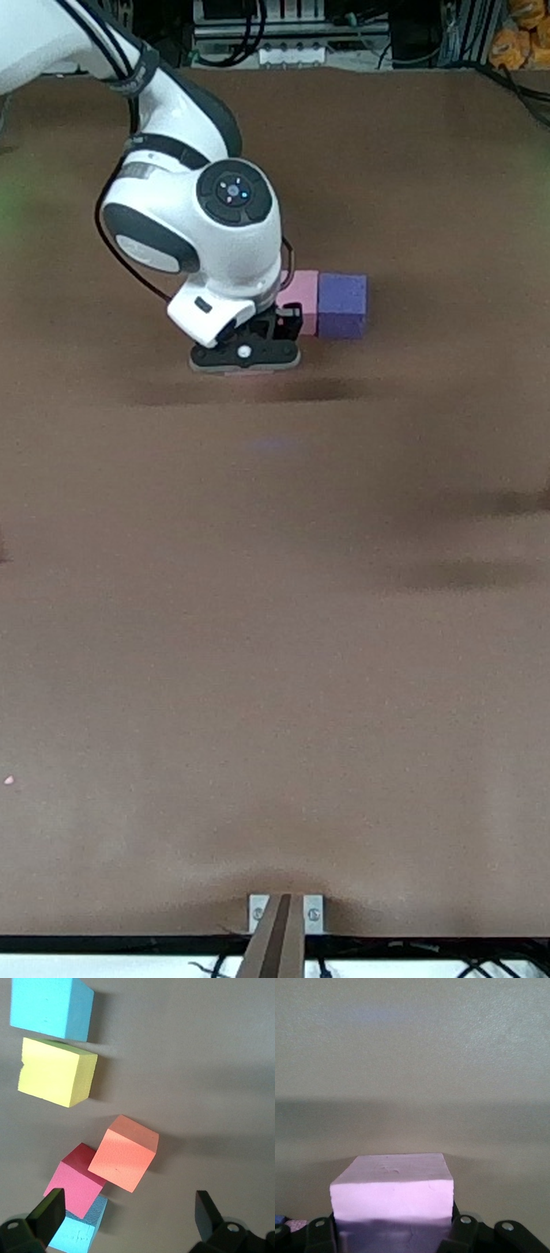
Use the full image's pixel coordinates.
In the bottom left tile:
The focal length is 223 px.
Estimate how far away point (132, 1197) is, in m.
0.337
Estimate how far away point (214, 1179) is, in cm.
31.3
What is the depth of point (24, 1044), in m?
0.230
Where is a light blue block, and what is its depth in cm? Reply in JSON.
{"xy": [77, 1231], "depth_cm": 29.4}
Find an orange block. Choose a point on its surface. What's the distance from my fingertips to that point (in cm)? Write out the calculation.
Where the fingertips would meet: at (130, 1201), depth ≈ 16.4 cm
Orange block: at (124, 1153), depth ≈ 24.9 cm
Ahead = object depth - fingertip depth = 24.9 - 16.4 = 8.5 cm
Right of the fingertips ≈ -1.3 cm
Down from the fingertips ≈ -2.3 cm
Total distance = √(ahead² + right² + down²) = √(8.5² + (-1.3)² + (-2.3)²) = 8.9 cm
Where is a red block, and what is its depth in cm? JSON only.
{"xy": [74, 1179], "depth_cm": 27.0}
